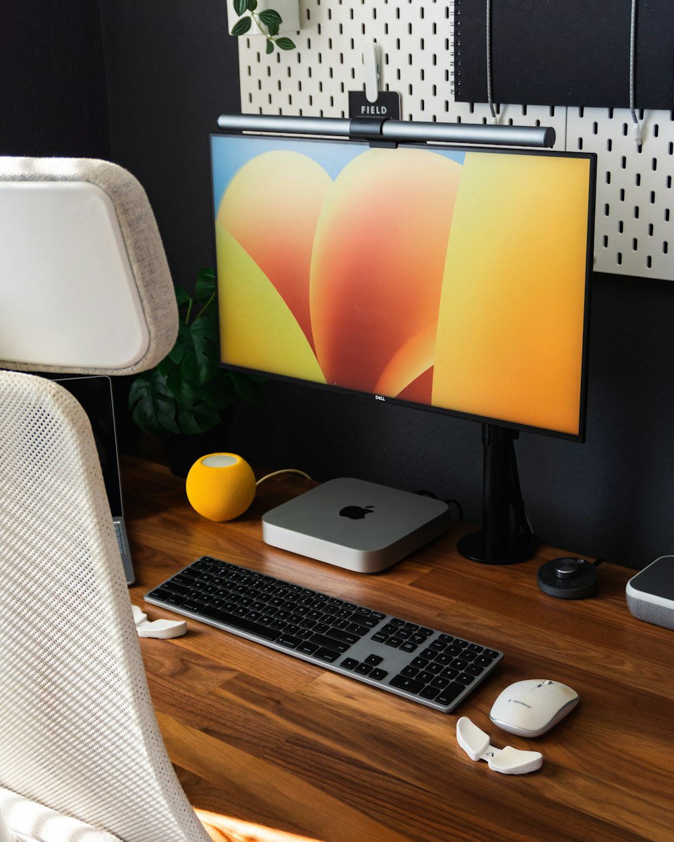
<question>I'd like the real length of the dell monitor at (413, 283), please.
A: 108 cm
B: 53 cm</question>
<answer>B</answer>
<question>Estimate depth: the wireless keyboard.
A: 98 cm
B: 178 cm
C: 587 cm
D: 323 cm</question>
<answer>B</answer>
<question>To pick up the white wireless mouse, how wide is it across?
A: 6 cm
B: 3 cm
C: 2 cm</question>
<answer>A</answer>
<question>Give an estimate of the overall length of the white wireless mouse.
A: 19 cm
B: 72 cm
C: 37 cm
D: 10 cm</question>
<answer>D</answer>
